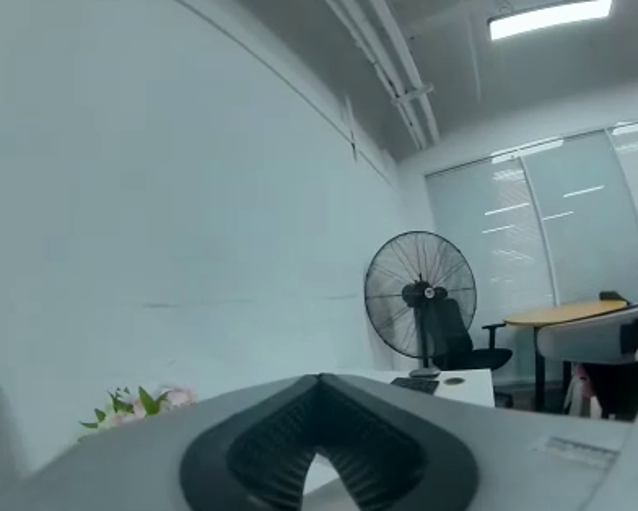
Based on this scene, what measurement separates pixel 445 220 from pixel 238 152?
2.29 metres

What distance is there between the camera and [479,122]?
2.27m

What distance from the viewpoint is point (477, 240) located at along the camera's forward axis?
2219 mm

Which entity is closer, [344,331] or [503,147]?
[344,331]

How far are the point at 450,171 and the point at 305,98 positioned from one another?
75.92 inches

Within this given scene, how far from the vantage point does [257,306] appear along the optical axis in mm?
709

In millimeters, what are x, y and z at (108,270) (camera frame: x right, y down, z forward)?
(-418, 30, 394)

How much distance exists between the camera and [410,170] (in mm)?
2653

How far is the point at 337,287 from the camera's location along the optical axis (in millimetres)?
1114

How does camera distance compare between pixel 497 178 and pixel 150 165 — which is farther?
pixel 497 178

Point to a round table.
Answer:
[578, 311]

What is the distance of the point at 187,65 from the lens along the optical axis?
612mm

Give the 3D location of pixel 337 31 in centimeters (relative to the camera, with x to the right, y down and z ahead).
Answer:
(19.2, -205.7, 180.3)

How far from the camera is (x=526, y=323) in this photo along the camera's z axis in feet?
4.41

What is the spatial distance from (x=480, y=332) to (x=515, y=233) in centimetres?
101.1

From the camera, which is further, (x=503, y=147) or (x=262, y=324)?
(x=503, y=147)

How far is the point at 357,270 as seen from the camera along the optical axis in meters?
1.31

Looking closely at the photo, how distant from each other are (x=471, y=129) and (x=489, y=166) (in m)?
0.49
